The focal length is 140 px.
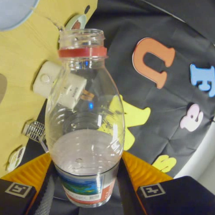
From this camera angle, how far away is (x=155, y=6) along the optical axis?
30.28 inches

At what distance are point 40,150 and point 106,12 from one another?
116.2 centimetres

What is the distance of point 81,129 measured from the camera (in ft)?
0.301

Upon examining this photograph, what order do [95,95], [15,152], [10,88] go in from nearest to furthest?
[95,95]
[10,88]
[15,152]

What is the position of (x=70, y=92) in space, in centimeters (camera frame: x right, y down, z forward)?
(-2.3, -1.0, 8.7)

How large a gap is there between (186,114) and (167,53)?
1.919 feet

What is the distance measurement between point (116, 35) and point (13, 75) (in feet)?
2.296

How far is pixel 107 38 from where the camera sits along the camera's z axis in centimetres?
79.5

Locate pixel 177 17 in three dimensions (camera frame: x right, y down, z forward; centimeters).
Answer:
(58.8, -76.9, 80.8)

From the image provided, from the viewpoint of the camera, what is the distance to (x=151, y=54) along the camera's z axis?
35.24 inches

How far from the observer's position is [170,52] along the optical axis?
3.049 feet

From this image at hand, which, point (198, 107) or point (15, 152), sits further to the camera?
point (198, 107)

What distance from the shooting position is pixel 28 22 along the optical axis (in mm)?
276

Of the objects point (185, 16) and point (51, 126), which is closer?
point (51, 126)

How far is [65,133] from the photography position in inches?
3.65

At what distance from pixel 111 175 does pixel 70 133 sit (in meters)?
0.058

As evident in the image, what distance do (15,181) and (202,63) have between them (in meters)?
1.439

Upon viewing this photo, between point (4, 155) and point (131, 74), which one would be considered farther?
point (131, 74)

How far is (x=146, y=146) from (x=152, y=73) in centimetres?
60.4

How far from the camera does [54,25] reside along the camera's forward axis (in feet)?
1.372

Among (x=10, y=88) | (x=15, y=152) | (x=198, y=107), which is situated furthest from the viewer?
(x=198, y=107)

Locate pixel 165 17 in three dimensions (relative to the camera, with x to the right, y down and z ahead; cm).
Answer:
(48.1, -76.2, 83.0)

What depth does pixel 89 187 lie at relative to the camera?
4.14 inches
